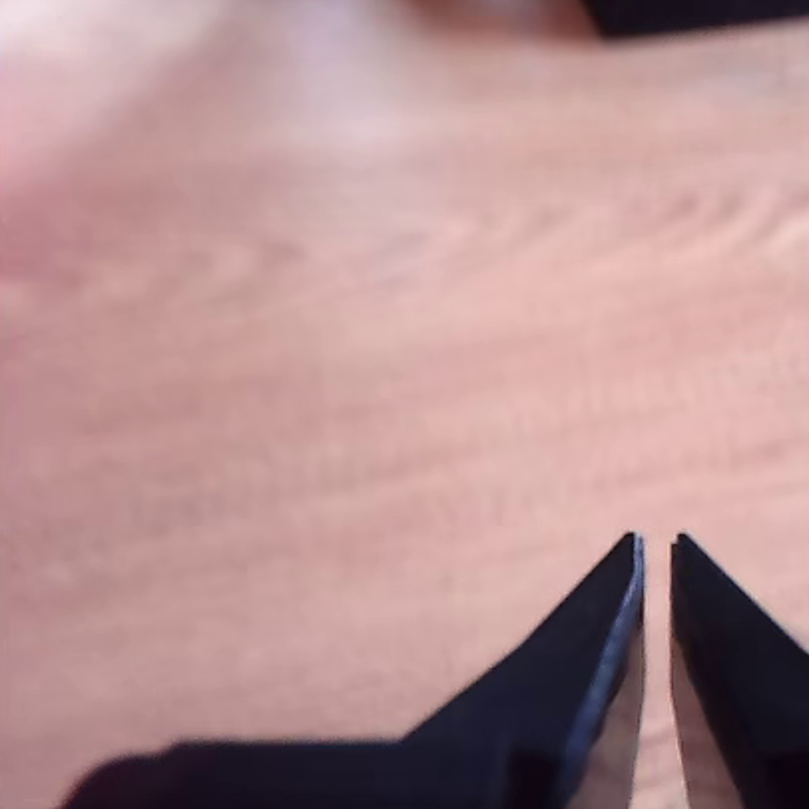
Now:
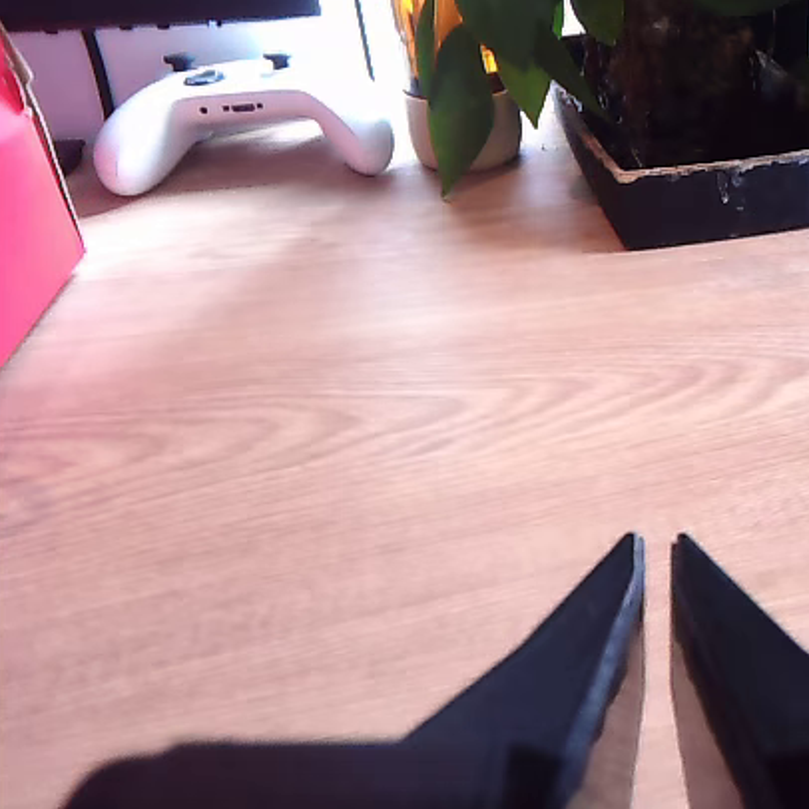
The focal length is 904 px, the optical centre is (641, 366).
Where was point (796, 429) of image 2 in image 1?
[804, 272]
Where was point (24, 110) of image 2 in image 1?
out of view
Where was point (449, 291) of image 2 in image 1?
[401, 93]
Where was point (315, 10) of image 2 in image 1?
out of view
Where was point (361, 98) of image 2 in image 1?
out of view
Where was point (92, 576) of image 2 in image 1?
[11, 444]
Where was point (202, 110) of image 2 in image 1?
out of view
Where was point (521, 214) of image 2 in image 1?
out of view
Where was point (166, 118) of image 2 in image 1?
out of view
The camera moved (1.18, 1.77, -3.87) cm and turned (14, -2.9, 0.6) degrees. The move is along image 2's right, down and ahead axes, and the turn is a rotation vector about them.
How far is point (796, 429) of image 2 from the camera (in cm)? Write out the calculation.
In image 1: (804, 272)
Lens distortion: small
Corrected for the turn = (804, 272) rotated by (-14, 2.9, -0.6) degrees = (853, 492)
Disparity in y = 492 - 429 = 63 px
Pixels from centre = 492 - 366 = 126 px
Depth = (focal length * move down - pixels from centre * move ahead) / disparity = (904 * 1.77 - 126 * (-3.87)) / 63 = (1600.08 - (-487.62)) / 63 = 2087.7 / 63 = 33.1 cm
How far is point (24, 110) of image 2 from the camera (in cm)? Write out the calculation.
In image 1: out of view, so can't triangulate
Estimated depth: about 38.4 cm
